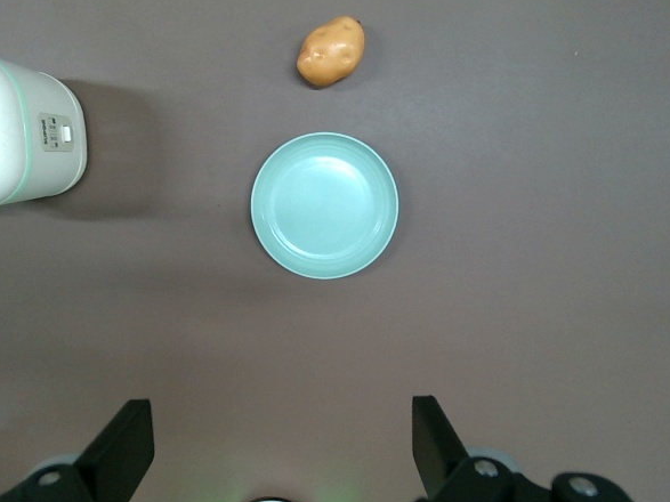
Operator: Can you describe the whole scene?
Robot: A round turquoise plate sits empty near the middle of a plain gray surface, with a potato just above it. On the left, a white appliance with a pale green stripe and a small control panel is partly cut off by the edge of the photo. Two black gripper fingers reach in from the bottom corners.
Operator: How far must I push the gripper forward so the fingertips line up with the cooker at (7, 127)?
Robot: 30.0 cm
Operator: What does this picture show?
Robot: A view from above of a gray surface with a turquoise plate, a potato and part of a white appliance, with two dark gripper fingers at the bottom edge.
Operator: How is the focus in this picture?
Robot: Mostly sharp and clear
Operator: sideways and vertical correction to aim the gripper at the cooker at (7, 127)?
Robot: left by 30.1 cm and up by 13.1 cm
